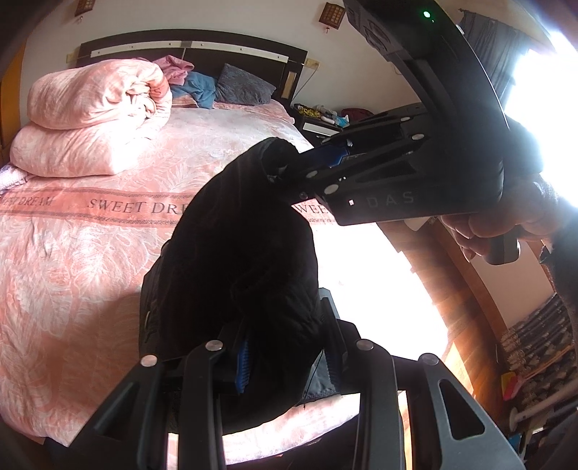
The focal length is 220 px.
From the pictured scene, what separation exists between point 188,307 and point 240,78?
1711 millimetres

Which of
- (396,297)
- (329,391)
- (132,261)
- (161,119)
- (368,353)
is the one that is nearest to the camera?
(368,353)

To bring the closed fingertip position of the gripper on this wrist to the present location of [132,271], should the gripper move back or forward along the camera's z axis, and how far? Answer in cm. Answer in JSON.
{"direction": "forward", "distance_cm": 23.2}

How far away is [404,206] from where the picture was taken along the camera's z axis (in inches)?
3.10

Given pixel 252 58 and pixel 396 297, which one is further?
pixel 252 58

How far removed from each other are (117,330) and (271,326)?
0.359m

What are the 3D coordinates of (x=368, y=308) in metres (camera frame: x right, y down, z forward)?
(0.191, 0.150, 0.490)

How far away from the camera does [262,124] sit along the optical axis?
113.9 cm

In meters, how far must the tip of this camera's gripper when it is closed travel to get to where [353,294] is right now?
0.414

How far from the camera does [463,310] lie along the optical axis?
1371 millimetres

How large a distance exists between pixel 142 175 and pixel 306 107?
5.318ft

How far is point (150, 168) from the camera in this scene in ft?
1.949

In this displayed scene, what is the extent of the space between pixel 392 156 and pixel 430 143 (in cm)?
2.1

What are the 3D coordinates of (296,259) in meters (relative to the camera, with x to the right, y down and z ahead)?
(0.004, 0.006, 0.105)

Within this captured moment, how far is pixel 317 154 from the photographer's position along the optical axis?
0.461 ft

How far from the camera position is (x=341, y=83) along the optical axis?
1.635 meters

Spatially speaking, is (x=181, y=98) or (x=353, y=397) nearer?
(x=353, y=397)

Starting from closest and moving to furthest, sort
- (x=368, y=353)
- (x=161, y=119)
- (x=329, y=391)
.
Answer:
1. (x=368, y=353)
2. (x=329, y=391)
3. (x=161, y=119)

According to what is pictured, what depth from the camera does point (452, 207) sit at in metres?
0.069

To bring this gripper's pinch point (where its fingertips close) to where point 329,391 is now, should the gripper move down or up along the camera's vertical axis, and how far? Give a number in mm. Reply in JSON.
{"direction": "down", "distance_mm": 191}

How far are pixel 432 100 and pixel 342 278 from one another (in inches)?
19.25

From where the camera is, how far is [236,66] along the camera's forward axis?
1.246 meters

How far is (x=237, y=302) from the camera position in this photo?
0.098 m

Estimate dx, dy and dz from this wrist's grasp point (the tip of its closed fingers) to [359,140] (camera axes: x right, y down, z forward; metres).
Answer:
(0.051, -0.109, 0.010)

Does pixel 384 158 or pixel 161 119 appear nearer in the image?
pixel 384 158

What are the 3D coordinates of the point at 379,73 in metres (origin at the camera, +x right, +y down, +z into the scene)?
(0.913, -1.726, 1.595)

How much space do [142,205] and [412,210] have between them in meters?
0.597
